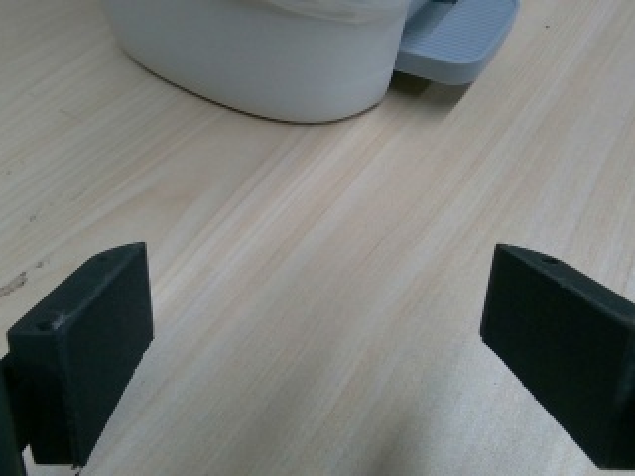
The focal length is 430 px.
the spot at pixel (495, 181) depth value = 187 millimetres
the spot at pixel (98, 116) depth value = 206 millimetres
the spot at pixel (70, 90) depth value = 217 millimetres
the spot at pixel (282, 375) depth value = 138 millimetres
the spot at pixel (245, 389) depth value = 135 millimetres
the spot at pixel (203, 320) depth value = 148 millimetres
